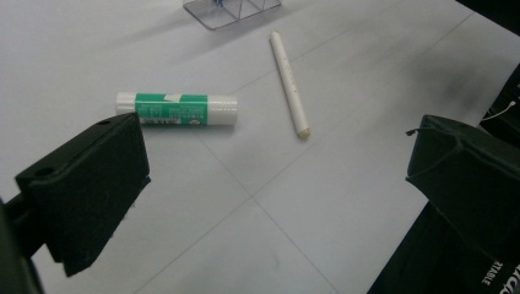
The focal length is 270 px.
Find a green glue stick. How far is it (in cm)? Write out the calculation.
Location: (161, 108)
Endpoints: (116, 107), (236, 111)
Size in the image = sqrt((236 - 116)^2 + (111 - 107)^2) = 120 px
True size ≈ 9.3 cm
Depth = focal length * true size / size in the image = 270 * 9.3 / 120 = 20.9 cm
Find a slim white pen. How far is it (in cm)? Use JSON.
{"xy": [282, 60], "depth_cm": 29.0}
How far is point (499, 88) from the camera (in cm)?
36.2
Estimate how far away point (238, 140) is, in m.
0.232
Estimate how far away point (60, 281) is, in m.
0.154
